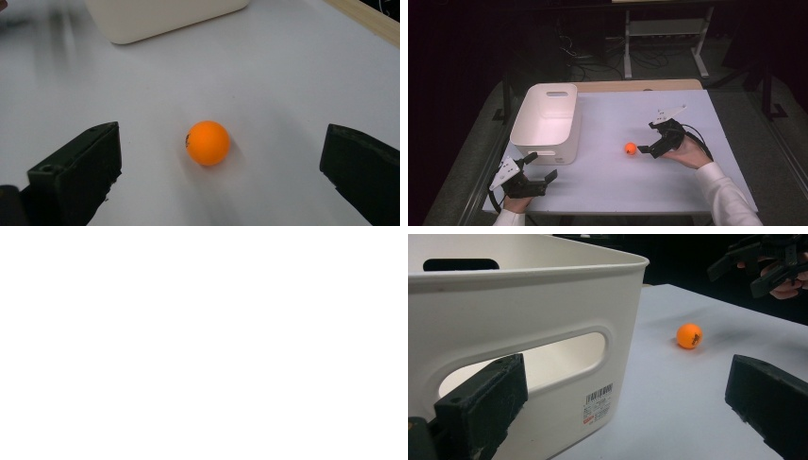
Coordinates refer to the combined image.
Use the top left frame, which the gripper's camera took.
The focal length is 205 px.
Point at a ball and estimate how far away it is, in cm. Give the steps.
Position in the image: (208, 142)
Edges: (207, 121), (207, 166)
Size in the image = 166 - 121 = 45 px
True size: about 3.9 cm
Distance = focal length * true size / size in the image = 205 * 3.9 / 45 = 17.8 cm
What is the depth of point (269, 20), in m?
0.31
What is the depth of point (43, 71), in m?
0.27
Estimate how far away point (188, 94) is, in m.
0.24
